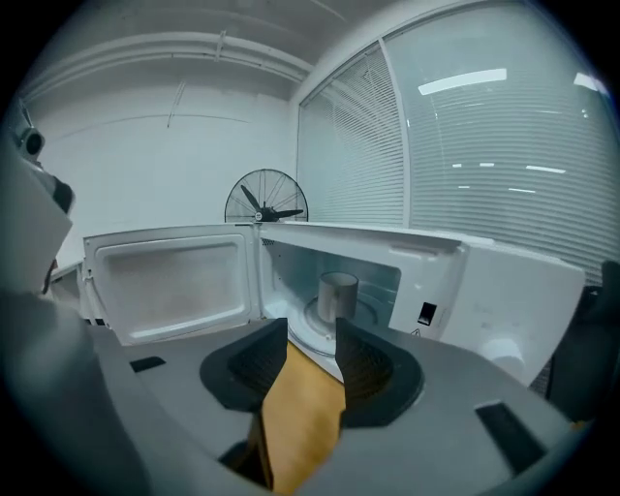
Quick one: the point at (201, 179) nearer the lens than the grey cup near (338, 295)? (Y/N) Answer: N
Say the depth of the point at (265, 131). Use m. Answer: 1.358 metres from the camera.
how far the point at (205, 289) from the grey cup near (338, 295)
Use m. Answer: Roughly 0.270 metres.
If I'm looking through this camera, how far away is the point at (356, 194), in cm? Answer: It's roughly 87.1 centimetres from the lens.
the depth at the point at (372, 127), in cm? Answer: Its depth is about 69.4 centimetres.
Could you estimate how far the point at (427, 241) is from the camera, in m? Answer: About 0.102 metres.
